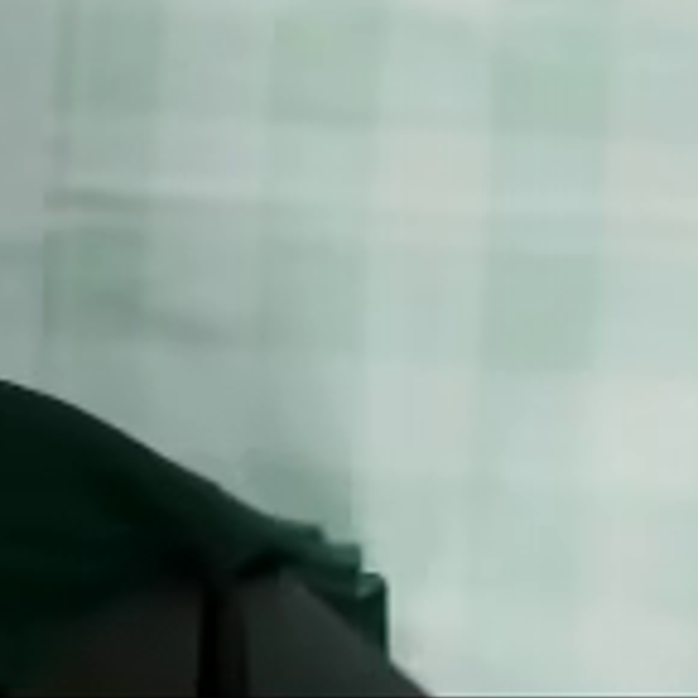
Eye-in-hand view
For this image, determine the depth of point x=628, y=40. A rough figure will do. -> Approx. 411 mm.
Could you estimate how far point x=16, y=373 is from the camera? A rough figure will do. -> Approx. 408 mm.
What's the camera's distance to point x=50, y=117? A rough figure will do. -> Approx. 409 mm.
the depth at point x=464, y=478? A rough figure will do. -> Approx. 412 mm.
How far into the scene is point x=469, y=305, counting from the camera? A rough figure will do. -> Approx. 412 mm.
